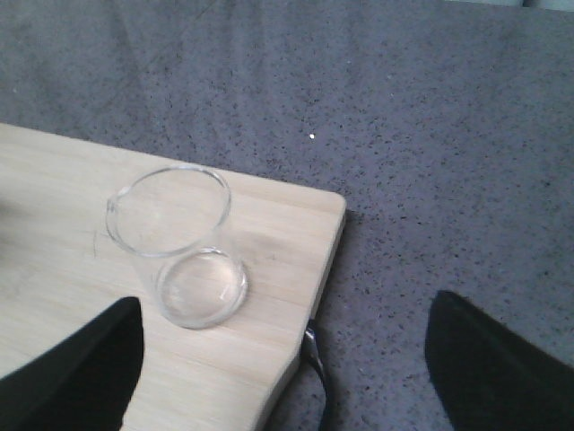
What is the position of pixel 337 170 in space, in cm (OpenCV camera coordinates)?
(3.2, -2.5, 30.1)

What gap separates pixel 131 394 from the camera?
9.3cm

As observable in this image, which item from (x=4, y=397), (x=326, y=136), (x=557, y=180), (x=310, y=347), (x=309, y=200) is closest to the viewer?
(x=4, y=397)

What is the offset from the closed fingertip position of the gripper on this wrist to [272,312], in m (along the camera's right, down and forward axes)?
(-0.009, 0.018, 0.090)

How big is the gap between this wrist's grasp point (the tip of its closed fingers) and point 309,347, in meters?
0.09

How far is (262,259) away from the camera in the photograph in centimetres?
22.9

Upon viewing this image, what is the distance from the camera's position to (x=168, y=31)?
1.502 feet

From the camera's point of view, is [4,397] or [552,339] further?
[552,339]

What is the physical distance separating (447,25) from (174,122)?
28.6 centimetres

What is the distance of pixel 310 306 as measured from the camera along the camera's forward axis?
8.21 inches

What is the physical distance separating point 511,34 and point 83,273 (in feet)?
1.37

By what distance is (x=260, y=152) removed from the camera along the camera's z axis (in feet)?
1.04

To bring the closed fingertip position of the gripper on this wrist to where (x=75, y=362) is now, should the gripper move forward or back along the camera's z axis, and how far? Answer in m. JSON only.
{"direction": "back", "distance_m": 0.035}

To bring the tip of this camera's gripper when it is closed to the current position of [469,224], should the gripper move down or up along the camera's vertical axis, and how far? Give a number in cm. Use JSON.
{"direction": "up", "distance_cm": 2.1}

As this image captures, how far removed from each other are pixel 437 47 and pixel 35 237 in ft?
1.19

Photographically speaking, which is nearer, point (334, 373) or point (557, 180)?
point (334, 373)

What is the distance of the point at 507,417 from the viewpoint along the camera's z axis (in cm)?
7.2

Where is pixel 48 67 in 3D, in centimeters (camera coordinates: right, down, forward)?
(-22.7, -13.0, 41.7)

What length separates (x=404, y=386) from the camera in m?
0.20

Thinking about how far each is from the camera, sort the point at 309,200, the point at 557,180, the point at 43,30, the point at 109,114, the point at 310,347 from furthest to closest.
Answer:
the point at 43,30 > the point at 109,114 > the point at 557,180 > the point at 309,200 > the point at 310,347

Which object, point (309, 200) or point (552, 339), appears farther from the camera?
point (309, 200)

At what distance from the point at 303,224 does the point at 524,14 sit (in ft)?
1.20

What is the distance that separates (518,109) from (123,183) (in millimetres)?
292

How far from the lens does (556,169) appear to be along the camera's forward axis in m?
0.29

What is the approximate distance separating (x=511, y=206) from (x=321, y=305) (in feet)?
0.45

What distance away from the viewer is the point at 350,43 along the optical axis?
0.42m

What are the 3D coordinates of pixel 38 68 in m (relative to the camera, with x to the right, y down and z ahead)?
(-0.237, -0.129, 0.416)
